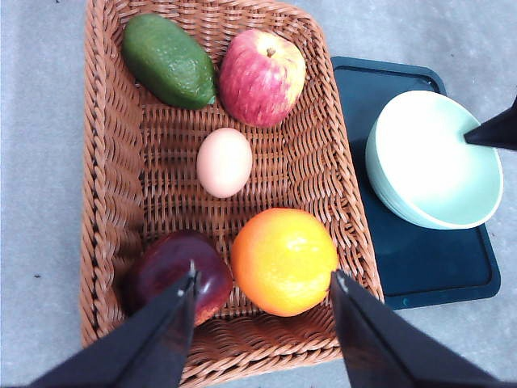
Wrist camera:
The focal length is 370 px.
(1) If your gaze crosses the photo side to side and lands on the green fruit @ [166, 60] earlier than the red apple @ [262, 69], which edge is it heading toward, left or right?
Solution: right
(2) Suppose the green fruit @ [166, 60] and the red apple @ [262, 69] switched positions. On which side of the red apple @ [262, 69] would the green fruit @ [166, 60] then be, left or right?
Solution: right
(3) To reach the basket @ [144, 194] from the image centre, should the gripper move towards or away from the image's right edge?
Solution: away from
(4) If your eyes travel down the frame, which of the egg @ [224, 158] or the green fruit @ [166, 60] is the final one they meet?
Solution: the egg
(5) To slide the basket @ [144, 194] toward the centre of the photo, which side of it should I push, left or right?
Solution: left
